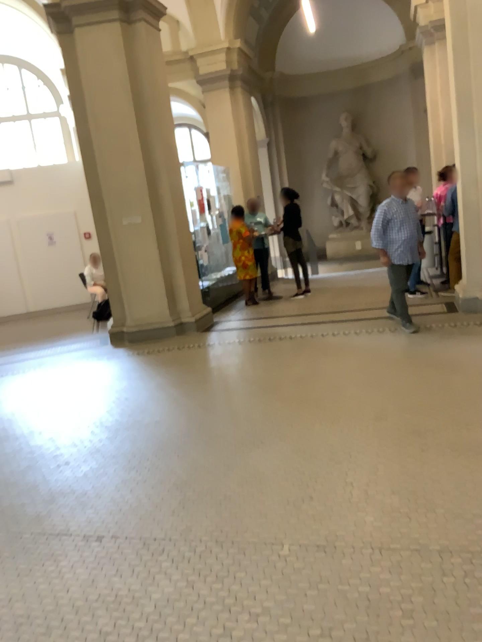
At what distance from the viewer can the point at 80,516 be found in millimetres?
2922

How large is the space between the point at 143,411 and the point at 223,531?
2008 millimetres

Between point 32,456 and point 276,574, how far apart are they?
227 cm

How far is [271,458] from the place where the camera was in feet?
10.8

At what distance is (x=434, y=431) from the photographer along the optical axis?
3.33 meters

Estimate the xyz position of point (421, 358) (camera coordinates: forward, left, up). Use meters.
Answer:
(4.76, -1.58, -0.35)

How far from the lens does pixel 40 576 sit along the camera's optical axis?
2.45 metres

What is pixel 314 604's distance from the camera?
2031 mm

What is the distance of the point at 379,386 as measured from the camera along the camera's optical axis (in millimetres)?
4262

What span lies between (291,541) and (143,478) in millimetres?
1161

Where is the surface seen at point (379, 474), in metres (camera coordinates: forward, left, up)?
(2.91, -0.74, -0.83)

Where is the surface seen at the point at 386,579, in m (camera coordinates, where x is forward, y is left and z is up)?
(2.11, -0.56, -1.01)

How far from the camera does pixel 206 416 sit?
415 cm

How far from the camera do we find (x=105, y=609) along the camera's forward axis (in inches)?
85.4

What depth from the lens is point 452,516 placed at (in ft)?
8.03

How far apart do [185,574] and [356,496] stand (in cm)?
93
